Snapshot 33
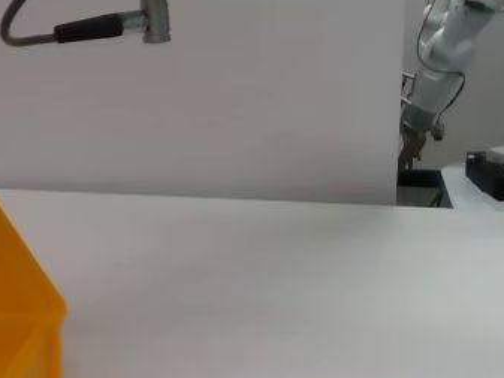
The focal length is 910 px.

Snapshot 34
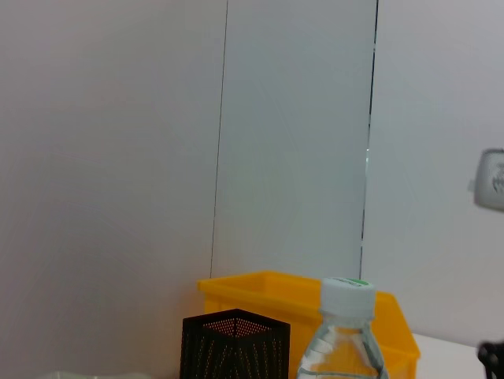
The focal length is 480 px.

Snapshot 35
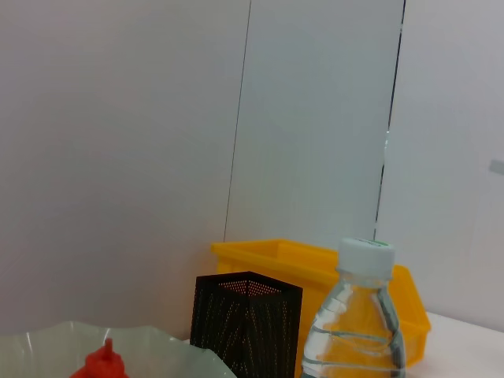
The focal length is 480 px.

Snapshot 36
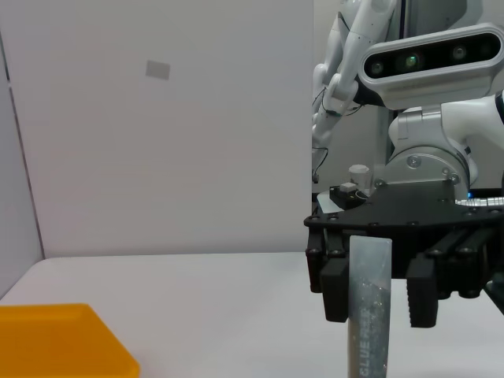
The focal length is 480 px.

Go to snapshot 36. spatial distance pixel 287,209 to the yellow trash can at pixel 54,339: 40.1 centimeters
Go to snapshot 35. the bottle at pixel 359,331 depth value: 27.1 centimeters
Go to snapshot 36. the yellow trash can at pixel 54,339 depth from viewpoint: 37.3 centimeters
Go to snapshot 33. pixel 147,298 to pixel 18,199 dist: 22.1 centimeters
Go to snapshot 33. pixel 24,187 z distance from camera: 79.3 centimeters
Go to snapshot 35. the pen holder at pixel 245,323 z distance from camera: 39.4 centimeters
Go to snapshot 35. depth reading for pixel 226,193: 61.2 centimeters
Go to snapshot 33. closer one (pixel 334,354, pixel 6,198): pixel 334,354
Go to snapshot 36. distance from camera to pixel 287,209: 70.4 centimeters
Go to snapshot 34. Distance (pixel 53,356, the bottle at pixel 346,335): 31.0 centimeters
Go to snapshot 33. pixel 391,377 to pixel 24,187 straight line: 41.4 centimeters
